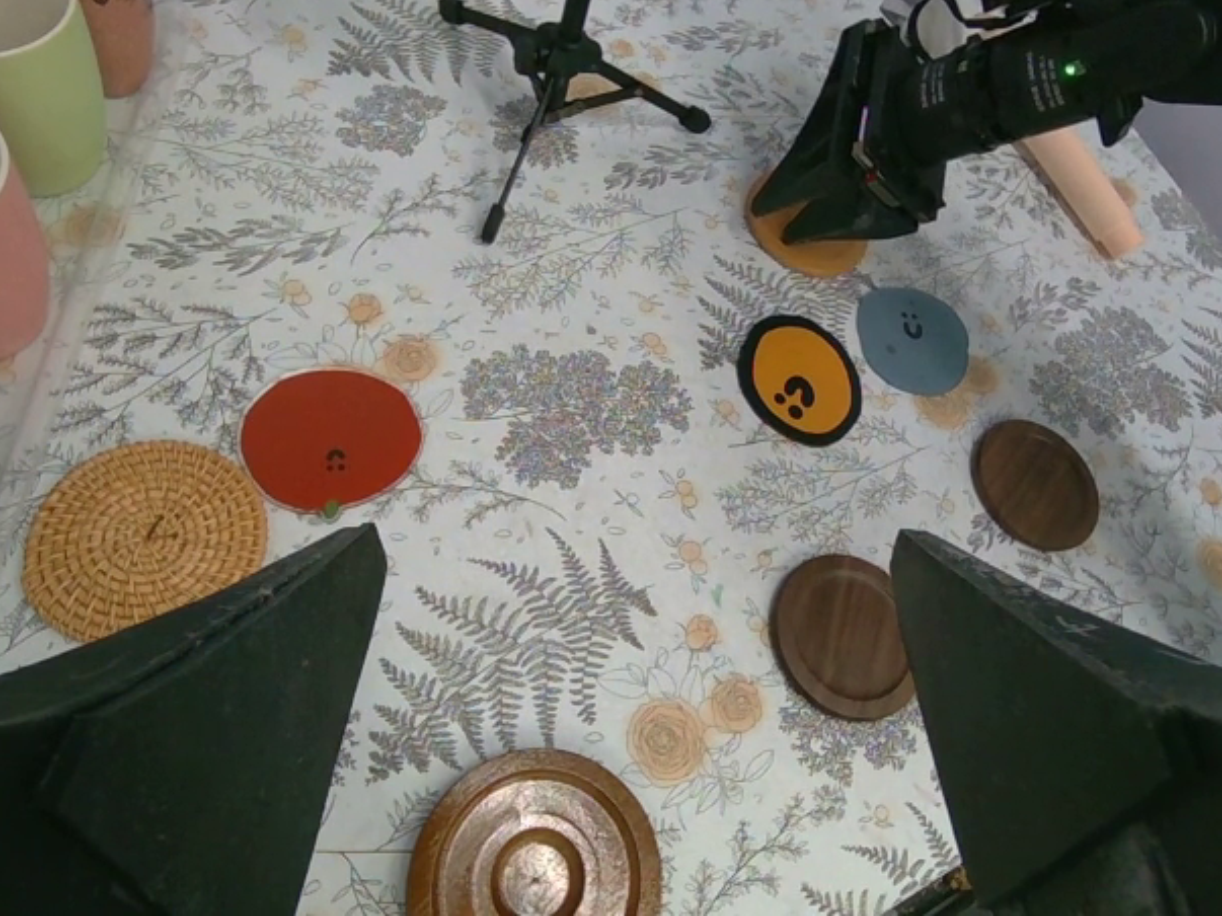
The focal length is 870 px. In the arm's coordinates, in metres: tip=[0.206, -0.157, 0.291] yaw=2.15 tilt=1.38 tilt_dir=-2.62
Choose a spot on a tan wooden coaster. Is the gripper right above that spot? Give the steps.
Tan wooden coaster: at (538, 846)
Spot straight below the gripper: (461, 770)
Error right in the image ≈ 0.035 m
Error up in the image ≈ -0.031 m
Image right, in the arm's axes = (cos(yaw), sin(yaw)) = (cos(2.15), sin(2.15)) = (-0.547, 0.837)
Image up, in the arm's axes = (-sin(yaw), cos(yaw)) = (-0.837, -0.547)
Move = error right × image right + error up × image up = 0.035 × (-0.547, 0.837) + (-0.031) × (-0.837, -0.547) = (0.007, 0.046) m
Target = tip + move = (0.206, -0.157) + (0.007, 0.046) = (0.213, -0.111) m
Distance to move = √(0.007² + 0.046²) = 0.047 m
Lined up (within 0.02 m)? 0.047 ≥ 0.02, so no
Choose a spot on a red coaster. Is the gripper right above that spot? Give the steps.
Red coaster: at (329, 444)
Spot straight below the gripper: (461, 770)
Error right in the image ≈ -0.081 m
Error up in the image ≈ 0.151 m
Image right, in the arm's axes = (cos(yaw), sin(yaw)) = (cos(2.15), sin(2.15)) = (-0.547, 0.837)
Image up, in the arm's axes = (-sin(yaw), cos(yaw)) = (-0.837, -0.547)
Move = error right × image right + error up × image up = -0.081 × (-0.547, 0.837) + 0.151 × (-0.837, -0.547) = (-0.082, -0.150) m
Target = tip + move = (0.206, -0.157) + (-0.082, -0.150) = (0.124, -0.307) m
Distance to move = √((-0.082)² + (-0.150)²) = 0.171 m
Lined up (within 0.02 m)? 0.171 ≥ 0.02, so no
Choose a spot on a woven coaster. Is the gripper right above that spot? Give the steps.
Woven coaster: at (150, 525)
Spot straight below the gripper: (461, 770)
Error right in the image ≈ -0.149 m
Error up in the image ≈ 0.097 m
Image right, in the arm's axes = (cos(yaw), sin(yaw)) = (cos(2.15), sin(2.15)) = (-0.547, 0.837)
Image up, in the arm's axes = (-sin(yaw), cos(yaw)) = (-0.837, -0.547)
Move = error right × image right + error up × image up = -0.149 × (-0.547, 0.837) + 0.097 × (-0.837, -0.547) = (0.000, -0.178) m
Target = tip + move = (0.206, -0.157) + (0.000, -0.178) = (0.206, -0.335) m
Distance to move = √(0.000² + (-0.178)²) = 0.178 m
Lined up (within 0.02 m)? 0.178 ≥ 0.02, so no
